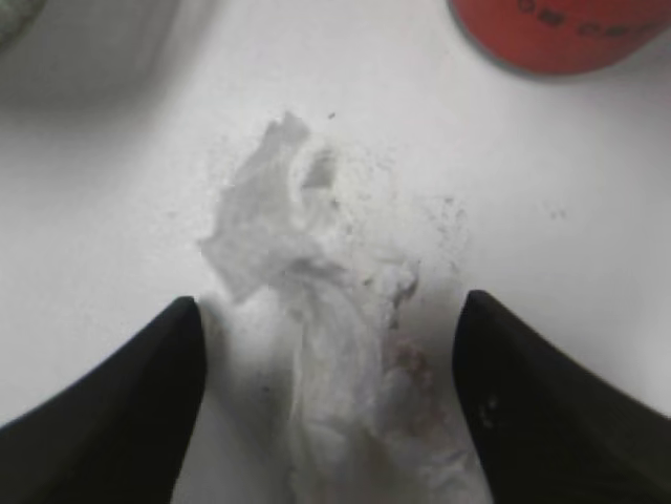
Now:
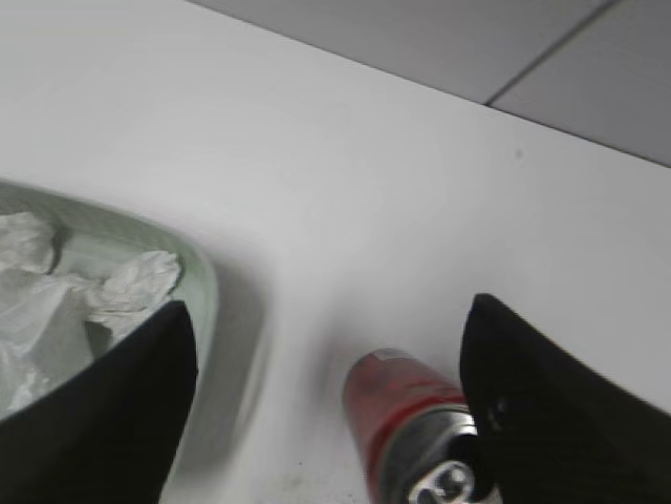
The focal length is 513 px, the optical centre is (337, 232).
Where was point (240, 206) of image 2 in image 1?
out of view
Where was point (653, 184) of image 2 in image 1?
out of view
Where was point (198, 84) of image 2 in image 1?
out of view
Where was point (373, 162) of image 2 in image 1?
out of view
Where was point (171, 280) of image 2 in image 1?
out of view
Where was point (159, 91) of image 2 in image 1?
out of view
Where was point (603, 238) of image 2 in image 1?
out of view
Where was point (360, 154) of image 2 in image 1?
out of view
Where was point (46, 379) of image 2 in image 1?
out of view
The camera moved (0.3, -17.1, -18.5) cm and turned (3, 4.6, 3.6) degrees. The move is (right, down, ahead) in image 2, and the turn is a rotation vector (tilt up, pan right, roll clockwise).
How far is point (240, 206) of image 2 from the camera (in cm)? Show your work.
Same point in image 1: out of view, so can't triangulate
Depth by eye ≈ 32.2 cm
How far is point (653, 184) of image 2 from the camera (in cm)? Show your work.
Same point in image 1: out of view, so can't triangulate
Depth by eye ≈ 33.9 cm
